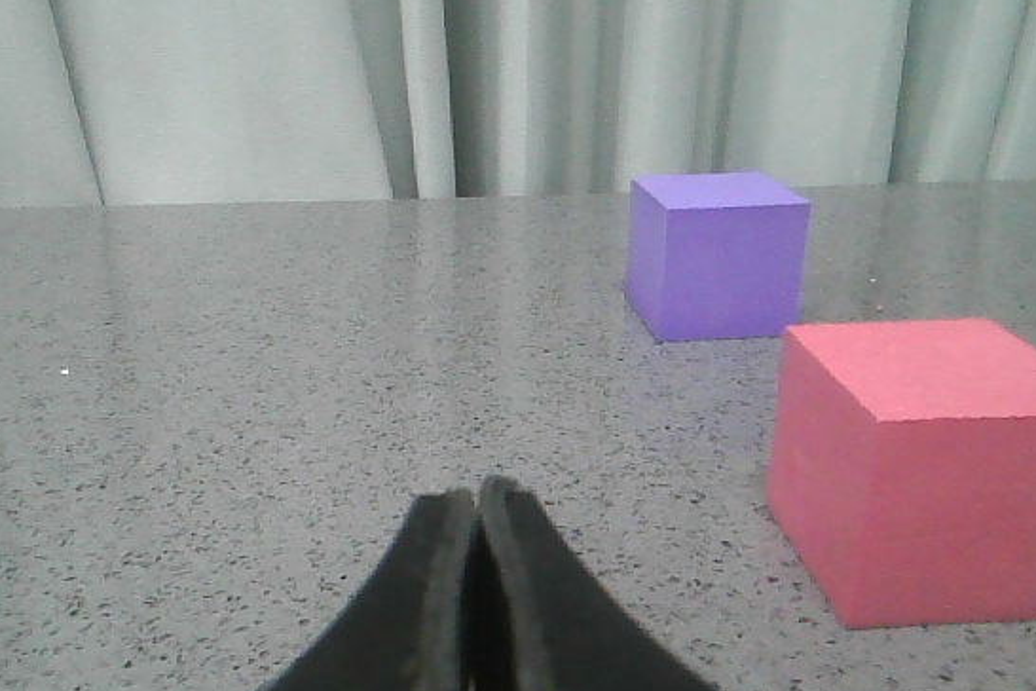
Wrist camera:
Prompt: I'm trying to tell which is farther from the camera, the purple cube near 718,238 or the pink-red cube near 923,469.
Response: I think the purple cube.

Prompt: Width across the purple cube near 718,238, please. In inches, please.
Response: It's about 3.1 inches across.

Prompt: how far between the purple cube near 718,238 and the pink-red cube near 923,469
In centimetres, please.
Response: It's about 18.5 centimetres.

